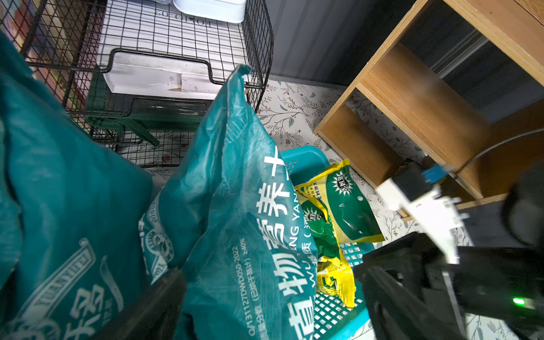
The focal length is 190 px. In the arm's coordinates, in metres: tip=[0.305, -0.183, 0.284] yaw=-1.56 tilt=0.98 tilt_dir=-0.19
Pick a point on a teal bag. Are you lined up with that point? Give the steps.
Teal bag: pixel (237, 284)
Where the gripper would land if it went straight down: (253, 277)
Gap right in the picture ≈ -0.011 m
Gap up in the picture ≈ -0.004 m
Picture right, in the arm's axes = (cos(yaw), sin(yaw)) = (cos(-1.56), sin(-1.56)) = (0.011, -1.000)
Picture up, in the arm's axes = (-sin(yaw), cos(yaw)) = (1.000, 0.011)
Move = gap right × picture right + gap up × picture up = -0.011 × (0.011, -1.000) + (-0.004) × (1.000, 0.011) = (-0.004, 0.011) m
Target = tip + move = (0.305, -0.183) + (-0.004, 0.011) = (0.301, -0.172) m
Length of the move = √((-0.004)² + 0.011²) = 0.012 m
Lined up (within 0.02 m)? 0.012 < 0.02, so yes
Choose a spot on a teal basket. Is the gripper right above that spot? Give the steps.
Teal basket: pixel (339, 320)
Where the gripper would land if it went straight down: (253, 277)
Gap right in the picture ≈ 0.154 m
Gap up in the picture ≈ -0.051 m
Picture right, in the arm's axes = (cos(yaw), sin(yaw)) = (cos(-1.56), sin(-1.56)) = (0.011, -1.000)
Picture up, in the arm's axes = (-sin(yaw), cos(yaw)) = (1.000, 0.011)
Move = gap right × picture right + gap up × picture up = 0.154 × (0.011, -1.000) + (-0.051) × (1.000, 0.011) = (-0.049, -0.155) m
Target = tip + move = (0.305, -0.183) + (-0.049, -0.155) = (0.256, -0.338) m
Length of the move = √((-0.049)² + (-0.155)²) = 0.163 m
Lined up (within 0.02 m)? 0.163 ≥ 0.02, so no
